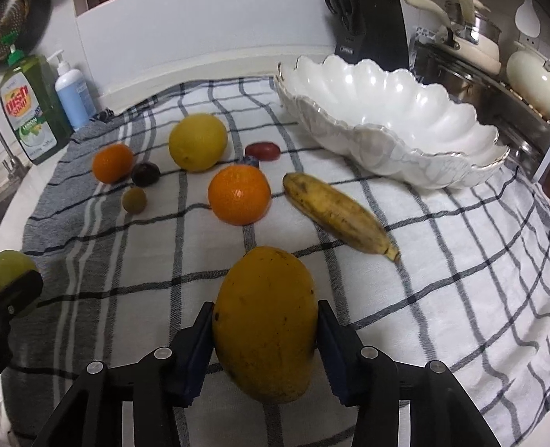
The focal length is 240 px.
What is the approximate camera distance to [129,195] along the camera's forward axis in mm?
184

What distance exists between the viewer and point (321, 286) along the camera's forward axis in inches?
5.88

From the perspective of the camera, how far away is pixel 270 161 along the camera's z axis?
232 millimetres

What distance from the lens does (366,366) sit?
64mm

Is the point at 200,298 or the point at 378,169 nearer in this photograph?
the point at 200,298

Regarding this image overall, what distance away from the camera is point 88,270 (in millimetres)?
153

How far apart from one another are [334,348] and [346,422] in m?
0.067

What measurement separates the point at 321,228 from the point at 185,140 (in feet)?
0.442

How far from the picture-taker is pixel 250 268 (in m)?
0.107

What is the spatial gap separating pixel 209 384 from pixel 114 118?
413mm

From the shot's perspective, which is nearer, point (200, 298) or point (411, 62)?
point (200, 298)

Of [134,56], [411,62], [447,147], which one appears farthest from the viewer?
[411,62]

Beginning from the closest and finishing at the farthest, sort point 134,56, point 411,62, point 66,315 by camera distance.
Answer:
point 66,315, point 134,56, point 411,62

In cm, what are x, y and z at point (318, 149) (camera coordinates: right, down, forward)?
(4.6, -8.0, 24.8)

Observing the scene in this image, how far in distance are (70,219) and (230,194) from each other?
0.619 feet

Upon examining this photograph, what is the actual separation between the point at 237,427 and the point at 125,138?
1.189 ft

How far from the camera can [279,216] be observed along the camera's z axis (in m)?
0.187

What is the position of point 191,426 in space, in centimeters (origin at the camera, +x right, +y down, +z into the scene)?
(-4.5, 11.0, 9.2)

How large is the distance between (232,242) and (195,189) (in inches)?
2.80

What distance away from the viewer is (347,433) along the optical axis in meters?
0.089

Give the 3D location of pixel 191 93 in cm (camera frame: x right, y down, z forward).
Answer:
(-14.5, -23.5, 36.8)

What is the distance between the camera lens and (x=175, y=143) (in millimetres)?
193

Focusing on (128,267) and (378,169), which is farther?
(378,169)
